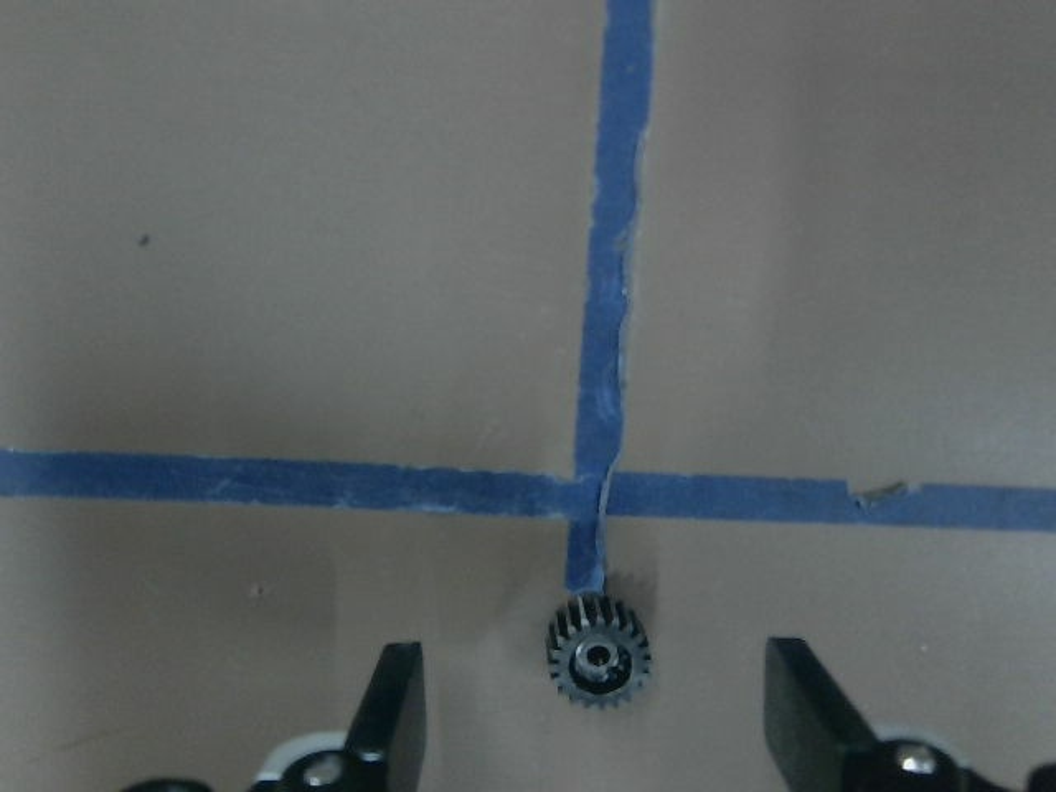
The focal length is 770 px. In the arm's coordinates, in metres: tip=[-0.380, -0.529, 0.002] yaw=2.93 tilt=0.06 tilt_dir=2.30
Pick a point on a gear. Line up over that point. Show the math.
Gear: at (599, 659)
Where the gripper would land: (589, 664)
Gap right in the picture ≈ 0.002 m
Gap up in the picture ≈ 0.000 m
Picture right, in the arm's axes = (cos(yaw), sin(yaw)) = (cos(2.93), sin(2.93)) = (-0.978, 0.210)
Picture up, in the arm's axes = (-sin(yaw), cos(yaw)) = (-0.210, -0.978)
Move = gap right * picture right + gap up * picture up = 0.002 * (-0.978, 0.210) + 0.000 * (-0.210, -0.978) = (-0.002, 0.000) m
Target = tip + move = (-0.380, -0.529) + (-0.002, 0.000) = (-0.382, -0.529) m
Length of the move = sqrt((-0.002)^2 + 0.000^2) = 0.002 m
Lined up before the move (within 0.02 m)? 0.002 < 0.02, so yes
